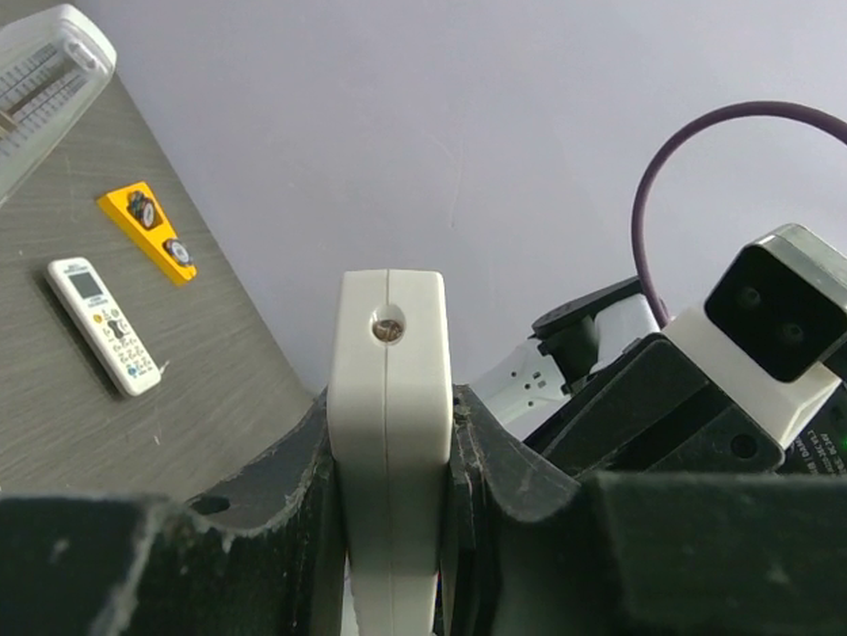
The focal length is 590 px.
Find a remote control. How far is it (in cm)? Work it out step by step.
Position in the image: (76, 282)
Edge pixels: (61, 259), (146, 390)
Apparent size = sqrt((146 - 61)^2 + (390 - 259)^2) = 156 px
Physical size ≈ 13.1 cm
Distance from the camera = focal length * physical size / apparent size = 590 * 13.1 / 156 = 49.5 cm
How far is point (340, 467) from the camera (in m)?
0.098
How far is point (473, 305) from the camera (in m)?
0.867
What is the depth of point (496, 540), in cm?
6.7
